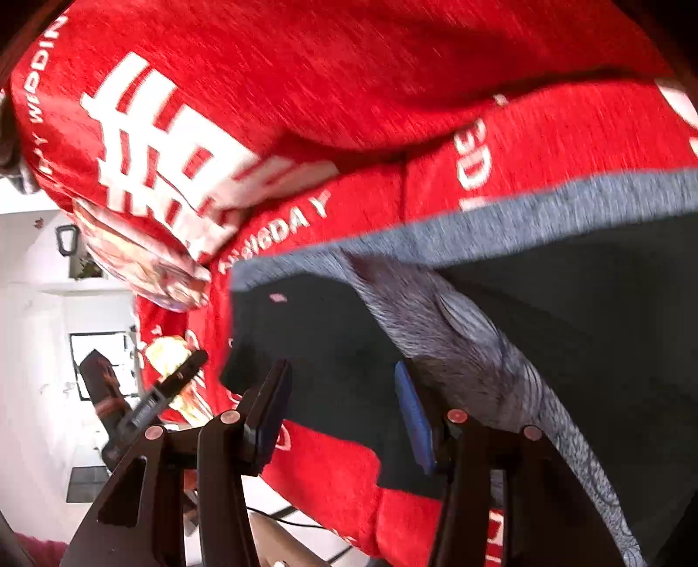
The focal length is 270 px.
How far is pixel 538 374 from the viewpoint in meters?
0.128

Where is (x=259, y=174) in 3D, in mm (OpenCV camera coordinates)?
(-79, -116, 229)

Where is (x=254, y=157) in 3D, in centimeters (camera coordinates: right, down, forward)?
(-7.5, -11.9, 19.9)

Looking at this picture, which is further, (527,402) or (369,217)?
(369,217)

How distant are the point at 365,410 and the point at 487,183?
0.676ft

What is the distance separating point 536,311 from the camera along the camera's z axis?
12.7 centimetres

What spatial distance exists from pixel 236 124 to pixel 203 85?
0.151ft

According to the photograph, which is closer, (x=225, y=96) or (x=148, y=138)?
(x=225, y=96)

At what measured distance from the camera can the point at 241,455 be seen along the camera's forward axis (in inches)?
2.54

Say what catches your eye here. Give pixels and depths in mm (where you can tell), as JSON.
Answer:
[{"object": "grey speckled band", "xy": [458, 332]}, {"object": "pants", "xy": [332, 349], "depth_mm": 242}, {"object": "floor", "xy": [308, 536]}]

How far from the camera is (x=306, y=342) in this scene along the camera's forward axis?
26.8 centimetres

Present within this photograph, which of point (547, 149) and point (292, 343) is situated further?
point (292, 343)

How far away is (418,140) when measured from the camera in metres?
0.193

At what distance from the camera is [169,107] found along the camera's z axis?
146mm

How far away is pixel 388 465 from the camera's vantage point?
18.7 cm

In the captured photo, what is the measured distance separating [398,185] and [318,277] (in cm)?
12.3

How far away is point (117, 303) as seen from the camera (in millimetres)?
2974

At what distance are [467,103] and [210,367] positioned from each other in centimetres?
58.5
